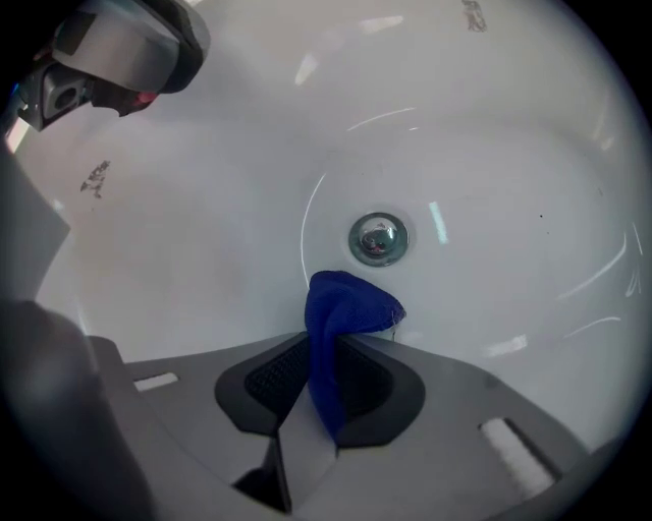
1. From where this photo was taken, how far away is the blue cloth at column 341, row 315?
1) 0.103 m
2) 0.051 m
1) 0.103 m
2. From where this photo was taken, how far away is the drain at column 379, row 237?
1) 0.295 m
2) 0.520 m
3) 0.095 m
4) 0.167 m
4) 0.167 m
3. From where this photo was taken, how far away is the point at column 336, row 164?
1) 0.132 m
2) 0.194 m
2) 0.194 m
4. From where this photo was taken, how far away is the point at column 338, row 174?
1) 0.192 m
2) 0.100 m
1) 0.192 m
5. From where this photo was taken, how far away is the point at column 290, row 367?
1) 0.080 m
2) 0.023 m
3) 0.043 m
1) 0.080 m
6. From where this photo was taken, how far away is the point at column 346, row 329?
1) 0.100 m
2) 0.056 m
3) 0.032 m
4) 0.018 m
1) 0.100 m
